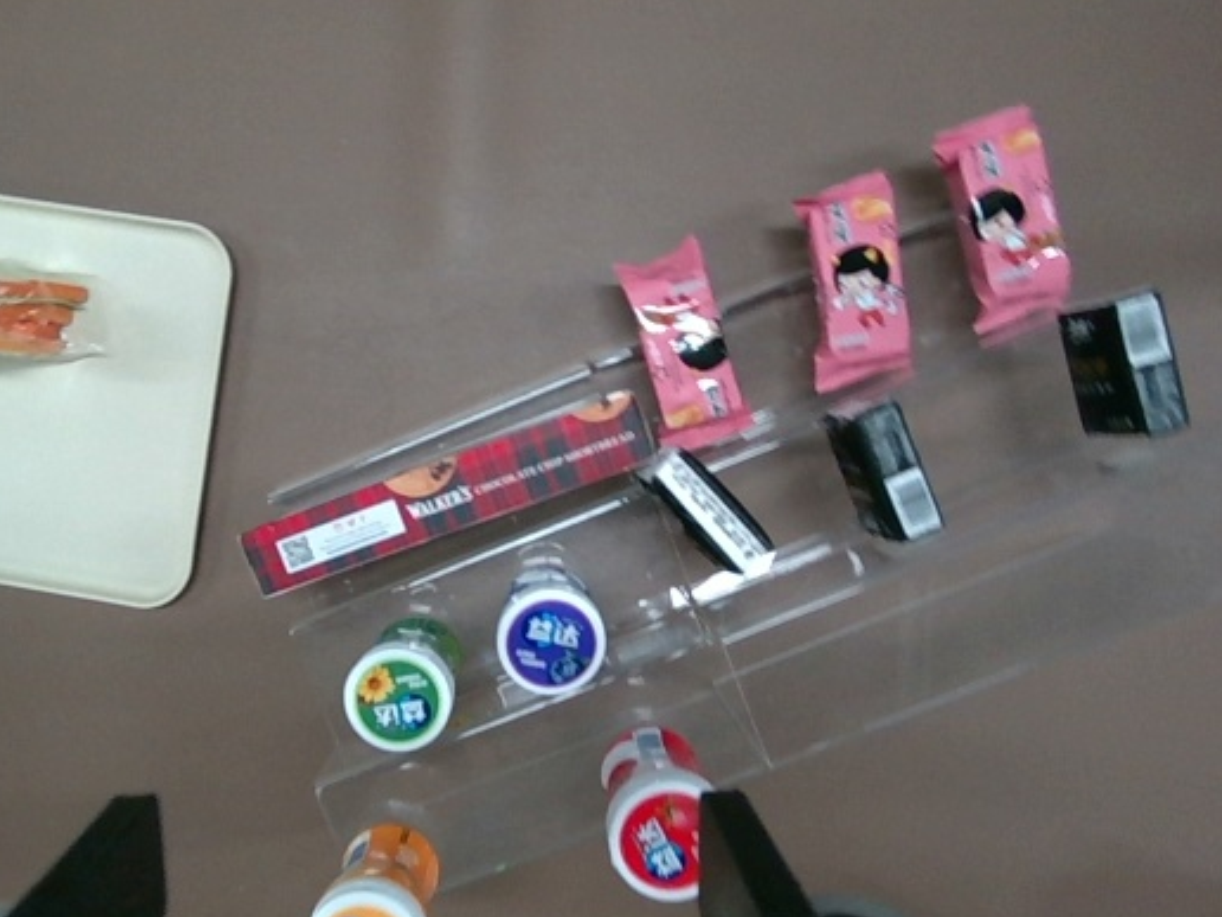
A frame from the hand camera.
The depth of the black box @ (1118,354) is 46 centimeters.
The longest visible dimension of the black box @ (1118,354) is 7 centimeters.
